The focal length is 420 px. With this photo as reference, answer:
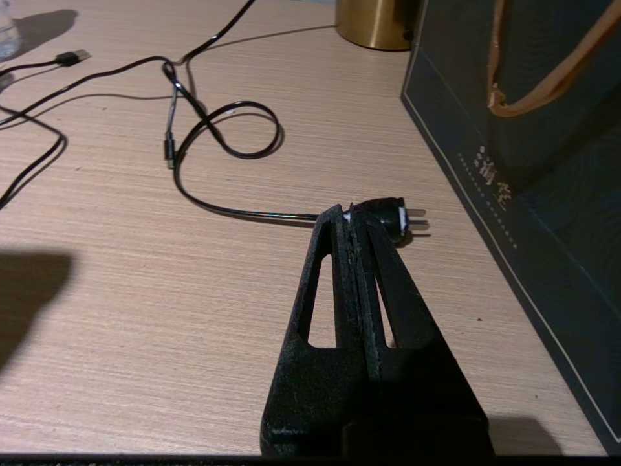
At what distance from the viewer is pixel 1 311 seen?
0.26 meters

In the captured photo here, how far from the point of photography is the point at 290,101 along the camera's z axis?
0.41 meters

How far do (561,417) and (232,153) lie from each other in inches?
11.67

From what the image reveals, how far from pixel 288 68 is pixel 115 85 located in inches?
6.99

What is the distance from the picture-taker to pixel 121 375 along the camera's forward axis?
233 millimetres

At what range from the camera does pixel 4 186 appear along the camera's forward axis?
0.33 meters

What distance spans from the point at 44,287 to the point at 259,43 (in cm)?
35.0

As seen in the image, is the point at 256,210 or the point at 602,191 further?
the point at 256,210

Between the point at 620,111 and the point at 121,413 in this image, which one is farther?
the point at 121,413

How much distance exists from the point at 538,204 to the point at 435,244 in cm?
7.9

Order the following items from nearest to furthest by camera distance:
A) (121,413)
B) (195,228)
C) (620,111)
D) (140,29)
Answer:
(620,111), (121,413), (195,228), (140,29)

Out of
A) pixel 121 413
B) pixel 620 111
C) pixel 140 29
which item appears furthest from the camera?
pixel 140 29

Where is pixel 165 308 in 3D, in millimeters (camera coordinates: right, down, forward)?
(-91, 48, 261)

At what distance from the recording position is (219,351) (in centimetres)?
24.3

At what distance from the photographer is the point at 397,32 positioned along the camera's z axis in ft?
1.55

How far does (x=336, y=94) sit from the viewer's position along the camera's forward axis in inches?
16.35

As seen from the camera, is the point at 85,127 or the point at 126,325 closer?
the point at 126,325

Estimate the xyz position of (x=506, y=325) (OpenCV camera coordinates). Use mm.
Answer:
(124, 59, 260)

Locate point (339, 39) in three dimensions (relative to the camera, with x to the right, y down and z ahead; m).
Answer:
(0.033, -0.226, 0.486)

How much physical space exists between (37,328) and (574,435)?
31.3 cm

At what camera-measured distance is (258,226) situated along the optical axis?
1.003 ft

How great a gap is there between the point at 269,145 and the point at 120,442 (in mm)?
249

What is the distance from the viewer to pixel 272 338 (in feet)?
0.82
